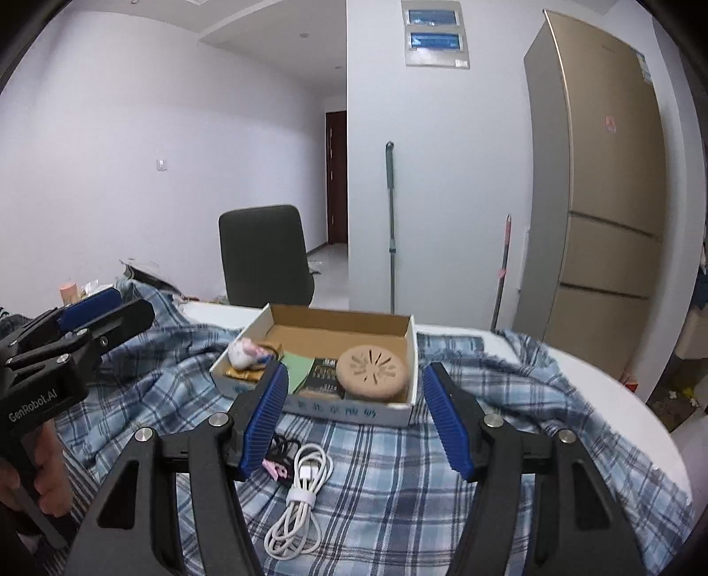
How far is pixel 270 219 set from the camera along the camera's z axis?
1019 millimetres

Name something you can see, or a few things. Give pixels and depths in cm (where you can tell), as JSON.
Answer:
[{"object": "open cardboard box", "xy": [409, 355]}, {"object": "pink clip", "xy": [277, 470], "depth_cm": 19.9}, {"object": "coiled white cable", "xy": [301, 492]}, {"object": "white-and-pink plush toy", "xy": [244, 352], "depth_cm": 31.0}, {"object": "blue plaid cloth", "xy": [398, 470], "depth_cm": 21.5}]

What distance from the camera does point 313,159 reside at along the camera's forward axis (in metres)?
3.53

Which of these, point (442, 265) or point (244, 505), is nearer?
point (244, 505)

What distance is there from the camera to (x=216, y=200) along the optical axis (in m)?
1.99

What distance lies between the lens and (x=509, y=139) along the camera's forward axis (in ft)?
3.24

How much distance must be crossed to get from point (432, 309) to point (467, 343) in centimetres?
106.4

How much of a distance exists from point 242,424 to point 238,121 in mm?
2717

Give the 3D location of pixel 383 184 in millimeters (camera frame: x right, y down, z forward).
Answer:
(156, -558, 1281)

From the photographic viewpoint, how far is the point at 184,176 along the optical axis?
1593 millimetres

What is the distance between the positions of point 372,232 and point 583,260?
3.333 feet

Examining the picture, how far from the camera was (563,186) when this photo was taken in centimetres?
67.2

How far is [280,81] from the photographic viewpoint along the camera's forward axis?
2356 mm

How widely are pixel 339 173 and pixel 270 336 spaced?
3.92 metres

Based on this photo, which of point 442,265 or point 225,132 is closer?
point 442,265

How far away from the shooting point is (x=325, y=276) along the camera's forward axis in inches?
118.88

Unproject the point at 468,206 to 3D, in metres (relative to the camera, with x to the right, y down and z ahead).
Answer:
(0.564, -0.436, 1.188)

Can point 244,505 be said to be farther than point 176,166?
No
